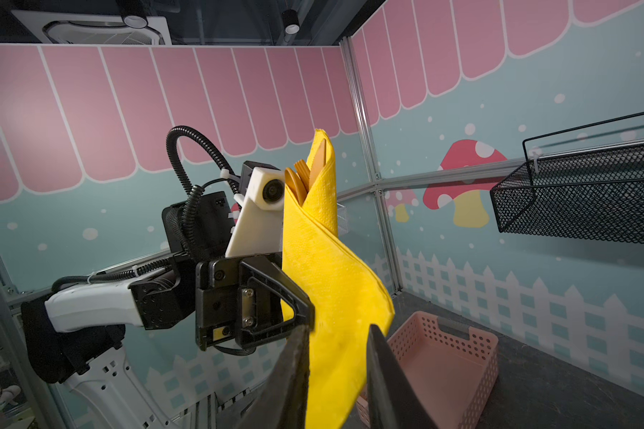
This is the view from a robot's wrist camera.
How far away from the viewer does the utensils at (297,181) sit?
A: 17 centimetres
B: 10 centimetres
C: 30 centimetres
A
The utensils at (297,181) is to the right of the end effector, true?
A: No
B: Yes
A
